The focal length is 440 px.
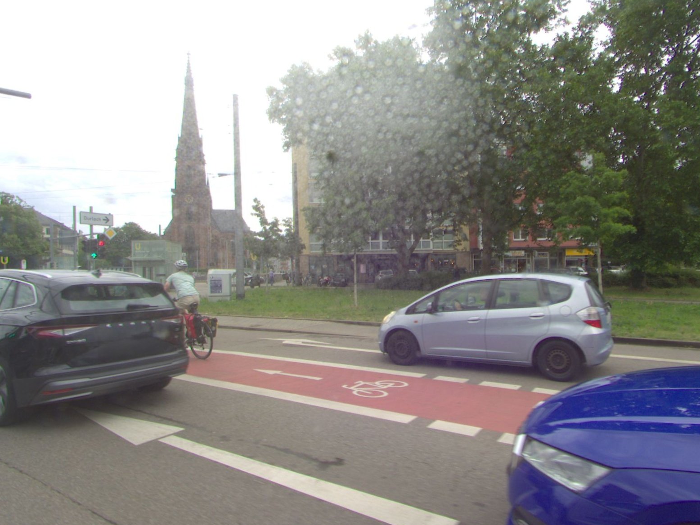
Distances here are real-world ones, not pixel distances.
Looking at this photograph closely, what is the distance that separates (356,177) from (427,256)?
33.0m

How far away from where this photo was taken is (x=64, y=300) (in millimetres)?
4653

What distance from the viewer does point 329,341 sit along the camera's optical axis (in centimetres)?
1036

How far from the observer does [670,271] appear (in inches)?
997

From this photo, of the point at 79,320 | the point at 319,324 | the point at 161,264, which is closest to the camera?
the point at 79,320

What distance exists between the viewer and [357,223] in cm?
1845

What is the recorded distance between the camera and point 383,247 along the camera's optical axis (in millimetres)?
49333

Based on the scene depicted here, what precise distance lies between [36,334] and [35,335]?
0.12 m

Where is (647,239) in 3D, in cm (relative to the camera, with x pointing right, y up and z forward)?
(1671, 124, 2367)

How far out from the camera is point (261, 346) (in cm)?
980

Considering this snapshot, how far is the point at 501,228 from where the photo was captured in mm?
30149

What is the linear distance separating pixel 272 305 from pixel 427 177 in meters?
12.5

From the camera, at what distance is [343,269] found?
51170mm

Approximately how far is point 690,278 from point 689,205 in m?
6.95

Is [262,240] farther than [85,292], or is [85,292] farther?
[262,240]

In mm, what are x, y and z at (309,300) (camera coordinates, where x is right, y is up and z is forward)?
(-2118, -1967, 23763)

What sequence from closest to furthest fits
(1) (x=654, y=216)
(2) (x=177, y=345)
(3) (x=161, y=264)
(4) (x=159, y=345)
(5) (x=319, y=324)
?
(4) (x=159, y=345), (2) (x=177, y=345), (5) (x=319, y=324), (1) (x=654, y=216), (3) (x=161, y=264)

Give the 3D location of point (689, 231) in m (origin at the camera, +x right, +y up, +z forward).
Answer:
(17.44, 1.55, 21.48)

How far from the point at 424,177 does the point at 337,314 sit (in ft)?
47.3

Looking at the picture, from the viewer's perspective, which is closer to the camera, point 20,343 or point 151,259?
point 20,343

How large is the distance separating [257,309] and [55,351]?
1439 cm

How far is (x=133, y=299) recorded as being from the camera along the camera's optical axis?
595cm

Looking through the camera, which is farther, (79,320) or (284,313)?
(284,313)
